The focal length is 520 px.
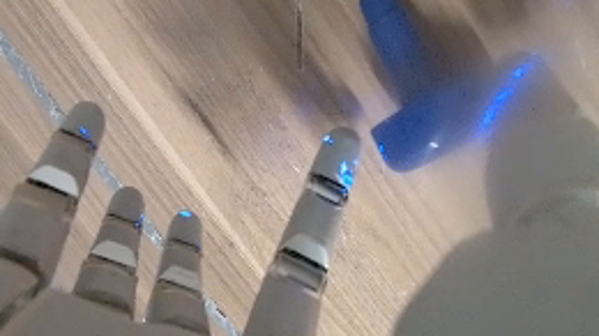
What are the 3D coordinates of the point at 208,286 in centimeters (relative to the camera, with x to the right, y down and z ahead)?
(-6.3, 7.4, 33.8)

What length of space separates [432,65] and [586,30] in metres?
0.040

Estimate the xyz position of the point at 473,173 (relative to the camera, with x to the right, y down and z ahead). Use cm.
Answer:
(5.8, 0.2, 18.7)

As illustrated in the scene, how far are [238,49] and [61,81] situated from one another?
147 millimetres

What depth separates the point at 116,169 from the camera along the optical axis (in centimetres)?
31.8

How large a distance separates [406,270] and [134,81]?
15.8cm

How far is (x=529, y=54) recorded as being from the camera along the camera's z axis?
157 mm

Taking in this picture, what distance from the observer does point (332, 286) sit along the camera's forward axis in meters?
0.264

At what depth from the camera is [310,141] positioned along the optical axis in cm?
21.8

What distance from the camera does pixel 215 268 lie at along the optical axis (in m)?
0.319

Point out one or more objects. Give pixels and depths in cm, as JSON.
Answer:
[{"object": "blue peg", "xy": [408, 74], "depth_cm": 16.4}]

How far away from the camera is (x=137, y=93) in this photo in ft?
0.865

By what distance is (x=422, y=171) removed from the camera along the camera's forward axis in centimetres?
19.7

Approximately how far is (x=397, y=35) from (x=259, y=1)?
58 millimetres

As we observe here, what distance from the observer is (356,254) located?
0.241m
